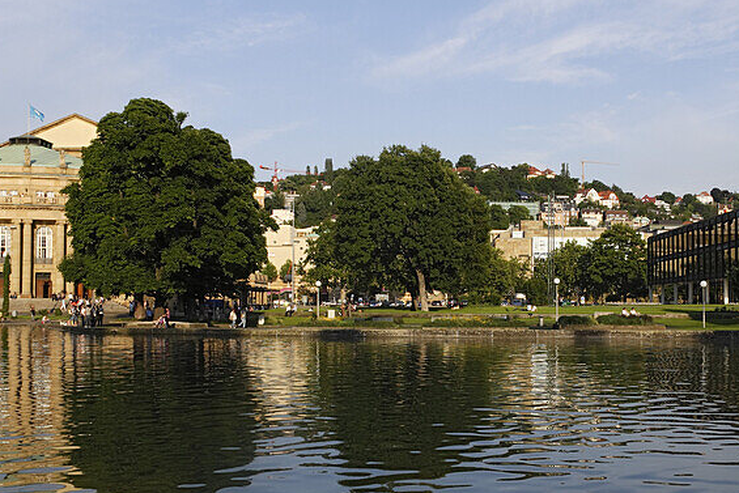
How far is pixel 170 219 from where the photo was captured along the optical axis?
6948cm

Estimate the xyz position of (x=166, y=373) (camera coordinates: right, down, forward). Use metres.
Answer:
(-7.07, 4.46, 34.52)

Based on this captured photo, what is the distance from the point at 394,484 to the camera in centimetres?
1381

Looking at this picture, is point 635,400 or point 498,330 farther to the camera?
point 498,330

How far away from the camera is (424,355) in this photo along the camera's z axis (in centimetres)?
4780

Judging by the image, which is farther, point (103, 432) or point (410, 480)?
point (103, 432)

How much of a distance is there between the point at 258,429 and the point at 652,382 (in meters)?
16.9

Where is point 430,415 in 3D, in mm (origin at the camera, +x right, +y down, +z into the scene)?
(1413, 3864, 22119)

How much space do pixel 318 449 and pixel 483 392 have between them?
11447mm

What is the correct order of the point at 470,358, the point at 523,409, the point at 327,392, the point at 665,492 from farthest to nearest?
the point at 470,358 > the point at 327,392 > the point at 523,409 > the point at 665,492

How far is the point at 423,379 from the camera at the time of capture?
3225 cm

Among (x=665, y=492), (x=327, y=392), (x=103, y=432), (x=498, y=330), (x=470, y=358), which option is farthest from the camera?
(x=498, y=330)

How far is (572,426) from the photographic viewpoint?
66.5ft

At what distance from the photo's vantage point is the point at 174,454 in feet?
54.1

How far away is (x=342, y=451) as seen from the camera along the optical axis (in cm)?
1684

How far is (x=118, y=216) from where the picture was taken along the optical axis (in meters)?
72.4

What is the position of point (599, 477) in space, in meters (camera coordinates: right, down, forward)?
(3.43, 3.45, 14.24)

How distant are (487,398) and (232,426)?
8.60 metres

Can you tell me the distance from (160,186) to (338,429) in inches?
2222

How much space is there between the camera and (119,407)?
23734 millimetres

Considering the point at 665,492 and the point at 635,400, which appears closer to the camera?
the point at 665,492

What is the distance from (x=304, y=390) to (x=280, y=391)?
0.84 m

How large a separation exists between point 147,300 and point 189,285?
5.84m
